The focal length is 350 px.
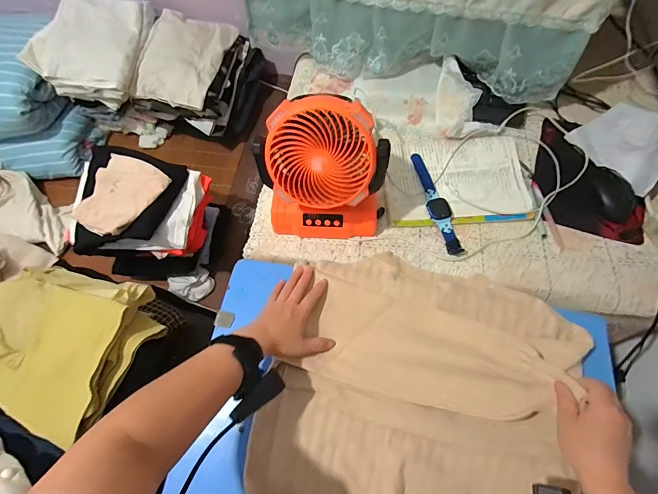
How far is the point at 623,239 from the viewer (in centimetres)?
62.4

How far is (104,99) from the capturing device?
102.5 cm

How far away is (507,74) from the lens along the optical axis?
680mm

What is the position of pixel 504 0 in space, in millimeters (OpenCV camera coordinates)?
(297, -416, 591)

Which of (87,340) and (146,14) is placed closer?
(87,340)

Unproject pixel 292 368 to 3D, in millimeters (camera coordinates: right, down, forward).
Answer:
(-54, 179, 515)

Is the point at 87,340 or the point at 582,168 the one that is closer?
the point at 87,340

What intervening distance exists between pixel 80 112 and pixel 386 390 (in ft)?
4.080

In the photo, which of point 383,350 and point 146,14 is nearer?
point 383,350

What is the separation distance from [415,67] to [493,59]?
0.523ft

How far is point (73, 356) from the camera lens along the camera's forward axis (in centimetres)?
51.2

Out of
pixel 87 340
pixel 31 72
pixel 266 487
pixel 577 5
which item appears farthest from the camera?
pixel 31 72

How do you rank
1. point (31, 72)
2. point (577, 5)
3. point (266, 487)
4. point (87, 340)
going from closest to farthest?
point (266, 487) → point (87, 340) → point (577, 5) → point (31, 72)

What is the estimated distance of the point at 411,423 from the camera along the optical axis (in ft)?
1.566

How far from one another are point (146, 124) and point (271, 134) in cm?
89.0

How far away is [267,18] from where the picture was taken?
747 millimetres

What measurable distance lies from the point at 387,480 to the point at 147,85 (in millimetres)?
1100

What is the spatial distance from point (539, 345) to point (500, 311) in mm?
69

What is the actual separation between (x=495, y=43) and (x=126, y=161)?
0.809m

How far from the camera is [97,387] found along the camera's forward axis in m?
0.500

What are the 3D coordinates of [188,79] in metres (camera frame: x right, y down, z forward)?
(-0.389, -0.466, 0.970)

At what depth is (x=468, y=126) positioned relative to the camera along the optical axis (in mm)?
720

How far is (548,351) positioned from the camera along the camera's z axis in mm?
508
